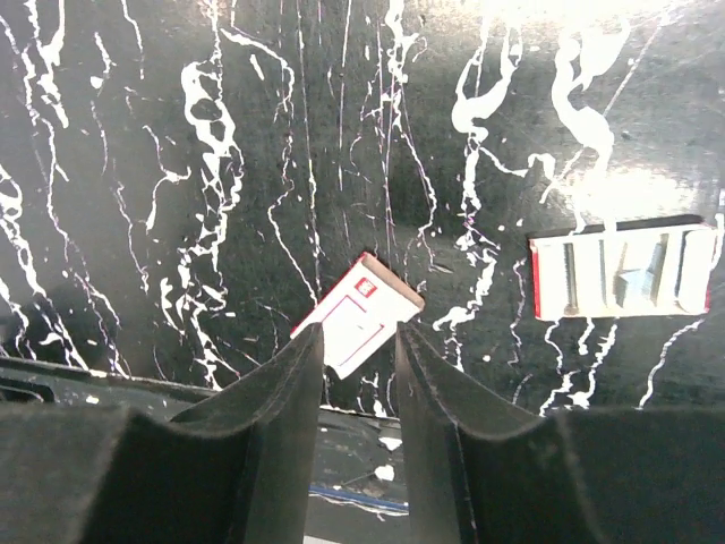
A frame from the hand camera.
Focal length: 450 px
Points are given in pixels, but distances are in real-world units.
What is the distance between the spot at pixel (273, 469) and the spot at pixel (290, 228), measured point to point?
Approx. 17.9 centimetres
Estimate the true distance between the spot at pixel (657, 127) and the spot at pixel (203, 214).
Approx. 21.7 centimetres
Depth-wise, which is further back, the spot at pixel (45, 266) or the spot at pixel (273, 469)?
The spot at pixel (45, 266)
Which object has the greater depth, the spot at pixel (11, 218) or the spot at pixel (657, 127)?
The spot at pixel (11, 218)
